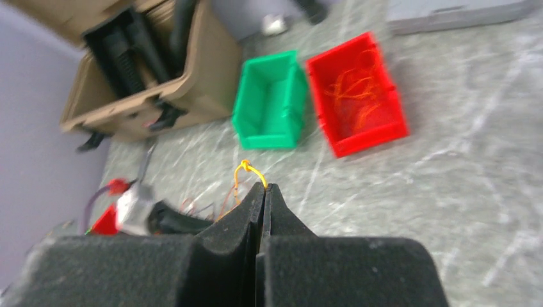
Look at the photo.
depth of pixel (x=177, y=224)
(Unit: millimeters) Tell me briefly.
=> The range from the camera to pixel (x=177, y=224) is 394 mm.
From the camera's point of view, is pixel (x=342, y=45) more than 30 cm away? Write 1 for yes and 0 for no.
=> 1
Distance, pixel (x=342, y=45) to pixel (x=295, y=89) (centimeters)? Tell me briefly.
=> The direct distance between pixel (x=342, y=45) and pixel (x=295, y=89) works out to 11 cm.
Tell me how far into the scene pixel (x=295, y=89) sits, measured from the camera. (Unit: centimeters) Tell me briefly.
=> Seen from the camera, pixel (x=295, y=89) lies at a depth of 52 cm.
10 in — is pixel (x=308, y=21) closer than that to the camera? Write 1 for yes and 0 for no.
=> 0
